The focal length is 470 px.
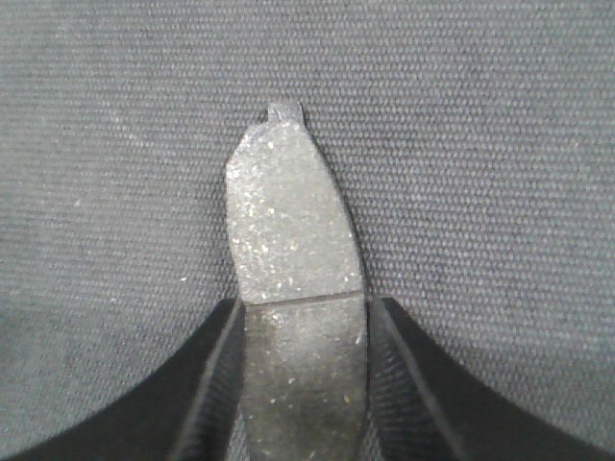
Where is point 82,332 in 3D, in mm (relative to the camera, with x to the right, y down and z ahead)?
(-68, 36, 146)

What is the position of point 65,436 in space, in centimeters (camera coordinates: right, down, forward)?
(-3.2, 3.0, 6.4)

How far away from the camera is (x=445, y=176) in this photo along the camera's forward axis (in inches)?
5.07

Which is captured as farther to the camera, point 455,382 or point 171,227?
point 171,227

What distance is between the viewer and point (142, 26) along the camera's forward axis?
0.147m

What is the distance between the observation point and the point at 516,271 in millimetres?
125

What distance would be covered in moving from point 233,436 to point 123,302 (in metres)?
0.052

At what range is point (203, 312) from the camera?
13.9cm

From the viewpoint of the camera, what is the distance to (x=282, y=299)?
118 mm

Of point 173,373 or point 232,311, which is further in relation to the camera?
point 232,311

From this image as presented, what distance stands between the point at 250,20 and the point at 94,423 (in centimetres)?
11.5

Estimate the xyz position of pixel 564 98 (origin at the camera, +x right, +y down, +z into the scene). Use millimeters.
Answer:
(68, -30, 125)

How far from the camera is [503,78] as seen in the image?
5.03 inches

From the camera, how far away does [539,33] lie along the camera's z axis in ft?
0.416

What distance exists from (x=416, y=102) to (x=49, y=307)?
0.414ft

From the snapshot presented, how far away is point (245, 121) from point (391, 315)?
0.071 meters

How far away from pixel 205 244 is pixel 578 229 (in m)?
0.101

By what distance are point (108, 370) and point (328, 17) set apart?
0.123m

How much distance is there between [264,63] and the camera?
5.49 inches

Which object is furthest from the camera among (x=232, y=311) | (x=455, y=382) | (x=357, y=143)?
(x=357, y=143)

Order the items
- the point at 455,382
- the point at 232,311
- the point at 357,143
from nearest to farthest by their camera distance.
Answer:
the point at 455,382
the point at 232,311
the point at 357,143

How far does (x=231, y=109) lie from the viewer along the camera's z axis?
0.461 ft

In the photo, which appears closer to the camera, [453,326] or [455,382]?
[455,382]
